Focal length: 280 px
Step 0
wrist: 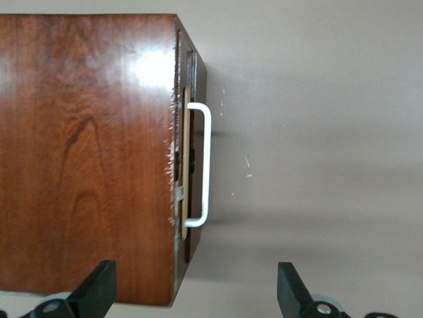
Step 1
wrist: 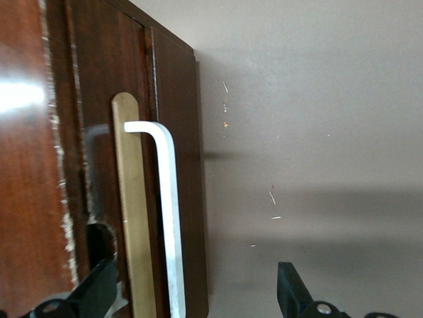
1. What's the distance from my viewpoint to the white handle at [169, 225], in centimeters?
19.0
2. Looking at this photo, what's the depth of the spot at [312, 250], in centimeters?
31.8
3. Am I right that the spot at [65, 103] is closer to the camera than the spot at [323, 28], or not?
Yes.
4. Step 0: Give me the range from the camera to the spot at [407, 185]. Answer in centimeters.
48.9
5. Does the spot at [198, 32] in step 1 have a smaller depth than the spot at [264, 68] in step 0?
Yes.
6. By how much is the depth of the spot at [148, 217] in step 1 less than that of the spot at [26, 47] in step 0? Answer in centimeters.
10.4
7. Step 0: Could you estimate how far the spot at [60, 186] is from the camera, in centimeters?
33.2
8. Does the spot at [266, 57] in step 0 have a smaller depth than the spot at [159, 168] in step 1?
No.
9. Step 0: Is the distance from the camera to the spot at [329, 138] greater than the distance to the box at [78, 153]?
Yes.
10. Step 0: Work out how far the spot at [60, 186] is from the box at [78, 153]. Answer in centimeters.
4.8
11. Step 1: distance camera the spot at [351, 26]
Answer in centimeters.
28.2
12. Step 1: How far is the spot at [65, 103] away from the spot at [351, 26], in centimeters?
28.1
